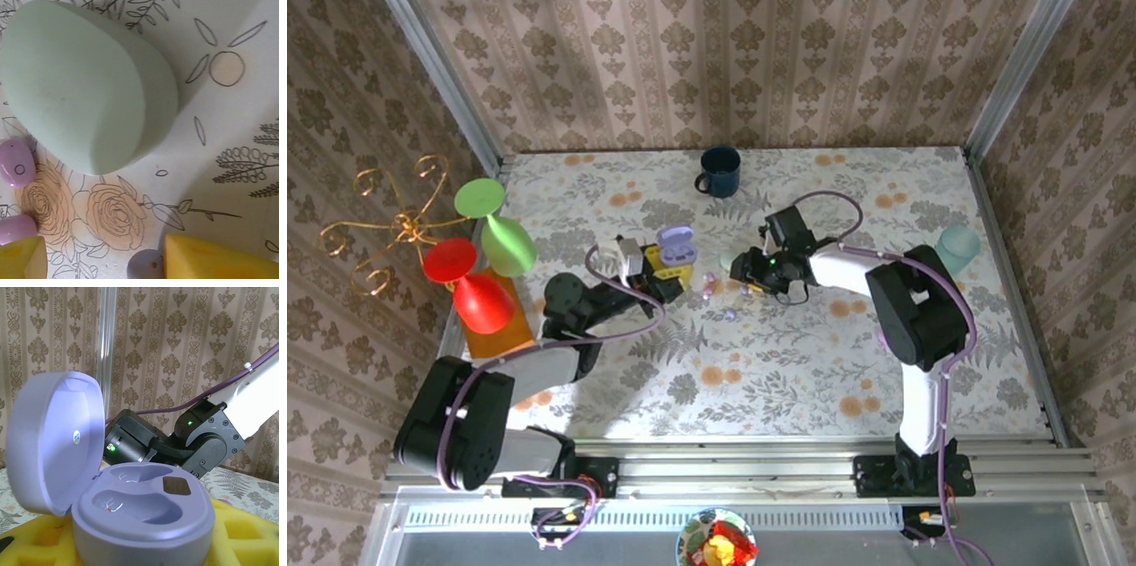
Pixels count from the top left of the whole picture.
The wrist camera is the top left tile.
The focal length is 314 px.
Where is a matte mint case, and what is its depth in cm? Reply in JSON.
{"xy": [87, 83], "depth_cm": 7.9}
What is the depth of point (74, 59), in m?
0.080
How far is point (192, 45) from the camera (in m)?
0.087
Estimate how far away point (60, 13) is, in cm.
8.3
